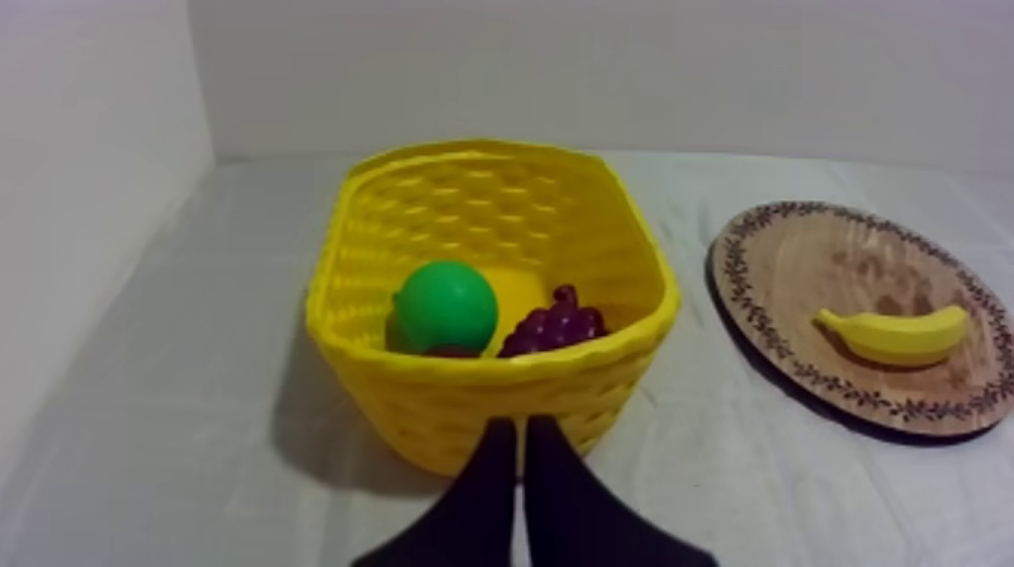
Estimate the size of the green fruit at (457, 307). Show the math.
Actual span: about 6.5 cm
Opposite edges: (395, 306), (496, 308)
Apparent span = sqrt((496 - 395)^2 + (308 - 306)^2) = 101 px
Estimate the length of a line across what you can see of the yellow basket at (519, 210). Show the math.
Actual span: about 18.1 cm
Opposite edges: (309, 330), (670, 272)
Apparent span = sqrt((670 - 309)^2 + (330 - 272)^2) = 366 px
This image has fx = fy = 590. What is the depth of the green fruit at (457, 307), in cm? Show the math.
Distance from the camera = focal length * actual span / apparent span = 590 * 6.5 / 101 = 38.0 cm
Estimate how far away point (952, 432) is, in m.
0.315
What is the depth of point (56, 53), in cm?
33.6
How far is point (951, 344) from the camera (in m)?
0.368
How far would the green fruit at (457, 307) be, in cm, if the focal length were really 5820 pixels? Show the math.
Distance from the camera = focal length * actual span / apparent span = 5820 * 6.5 / 101 = 374.6 cm
